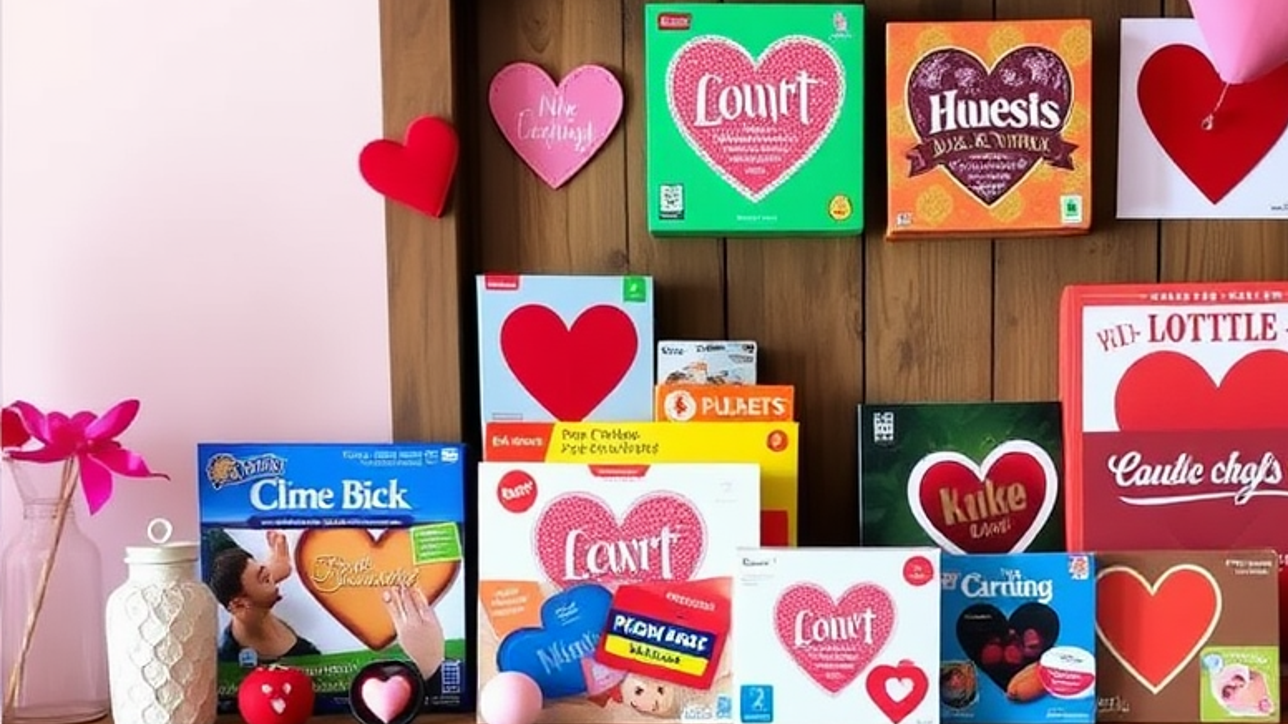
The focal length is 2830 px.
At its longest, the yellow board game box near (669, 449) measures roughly twenty-six centimetres.
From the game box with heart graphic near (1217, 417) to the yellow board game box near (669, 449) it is forty-six centimetres.
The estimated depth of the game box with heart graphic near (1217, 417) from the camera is two hundred thirty-eight centimetres.
